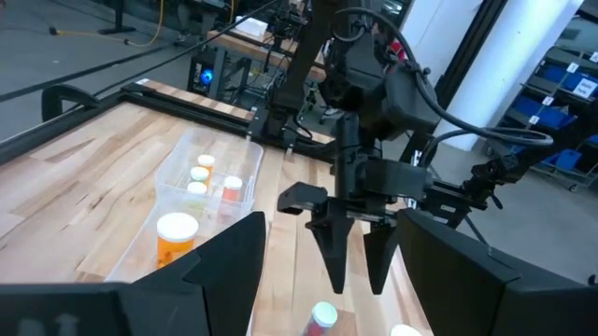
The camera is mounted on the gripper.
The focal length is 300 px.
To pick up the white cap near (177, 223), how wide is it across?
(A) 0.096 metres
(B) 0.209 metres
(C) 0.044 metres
C
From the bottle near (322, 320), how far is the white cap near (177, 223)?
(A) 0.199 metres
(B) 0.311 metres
A
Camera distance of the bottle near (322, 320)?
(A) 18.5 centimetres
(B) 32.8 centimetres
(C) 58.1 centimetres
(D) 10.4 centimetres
B
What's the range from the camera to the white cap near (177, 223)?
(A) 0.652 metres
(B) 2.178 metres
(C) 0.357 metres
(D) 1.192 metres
C
